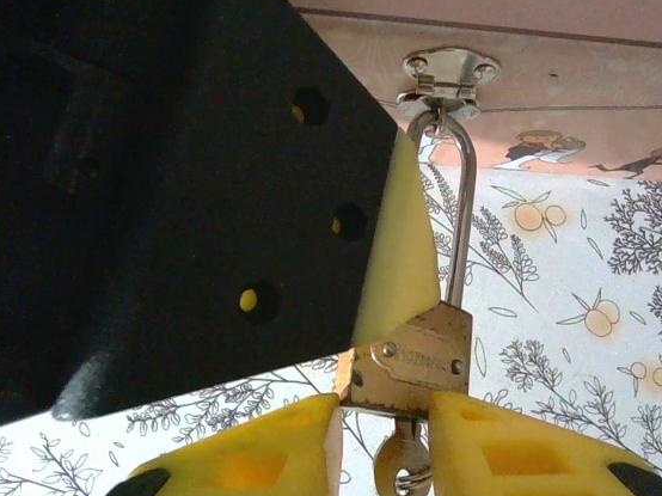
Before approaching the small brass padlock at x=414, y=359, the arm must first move 0.6 centimetres right and 0.9 centimetres up.
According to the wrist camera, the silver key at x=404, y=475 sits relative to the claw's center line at 1.3 centimetres down.
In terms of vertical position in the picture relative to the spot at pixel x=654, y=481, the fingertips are further up.
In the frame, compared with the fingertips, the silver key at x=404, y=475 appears lower.
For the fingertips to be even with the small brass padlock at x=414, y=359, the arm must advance 0.6 centimetres.
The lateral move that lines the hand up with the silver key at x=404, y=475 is 0.4 centimetres right.
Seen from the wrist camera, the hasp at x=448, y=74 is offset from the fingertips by 1.8 centimetres right.
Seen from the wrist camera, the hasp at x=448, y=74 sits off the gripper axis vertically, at 5.8 centimetres up.
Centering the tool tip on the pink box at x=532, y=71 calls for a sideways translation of 3.9 centimetres right.
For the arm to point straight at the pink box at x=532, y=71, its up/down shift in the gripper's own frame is 6.0 centimetres up.
